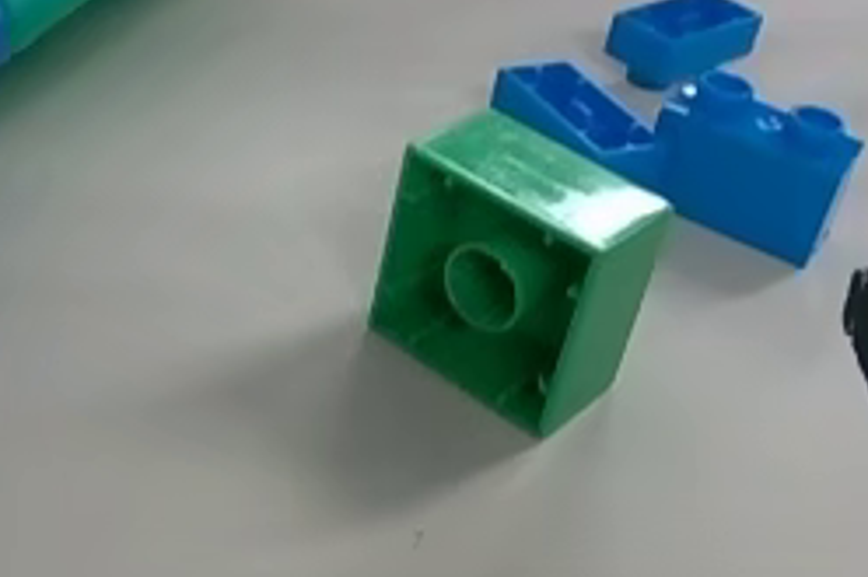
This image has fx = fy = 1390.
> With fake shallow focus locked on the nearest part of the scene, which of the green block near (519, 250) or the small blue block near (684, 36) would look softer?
The small blue block
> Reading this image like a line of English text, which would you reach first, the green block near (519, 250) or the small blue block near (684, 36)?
The green block
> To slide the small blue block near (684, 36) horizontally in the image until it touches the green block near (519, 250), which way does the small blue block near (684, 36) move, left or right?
Left
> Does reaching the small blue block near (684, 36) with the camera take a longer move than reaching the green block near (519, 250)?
Yes
